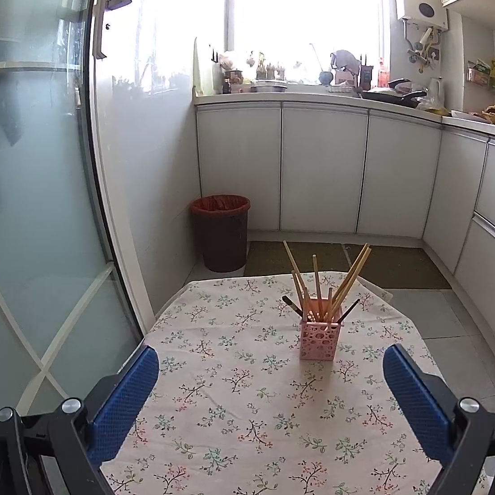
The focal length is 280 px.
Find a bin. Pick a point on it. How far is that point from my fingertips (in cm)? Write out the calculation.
Where the fingertips would meet: pixel (272, 343), depth ≈ 13.1 cm
Bin: pixel (222, 232), depth ≈ 113.6 cm
Forward = object depth - fingertip depth = 113.6 - 13.1 = 100.5 cm
Right of the fingertips ≈ -21.2 cm
Down from the fingertips ≈ -20.1 cm
Total distance = √(forward² + right² + down²) = √(100.5² + (-21.2)² + (-20.1)²) = 104.7 cm
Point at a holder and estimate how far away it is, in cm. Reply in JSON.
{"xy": [318, 340], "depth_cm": 48.9}
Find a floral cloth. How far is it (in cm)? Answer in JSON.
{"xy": [228, 426], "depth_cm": 39.4}
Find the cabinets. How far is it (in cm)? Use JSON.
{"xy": [317, 171], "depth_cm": 124.9}
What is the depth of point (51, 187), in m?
0.28
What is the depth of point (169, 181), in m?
0.95
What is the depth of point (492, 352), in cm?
78.9
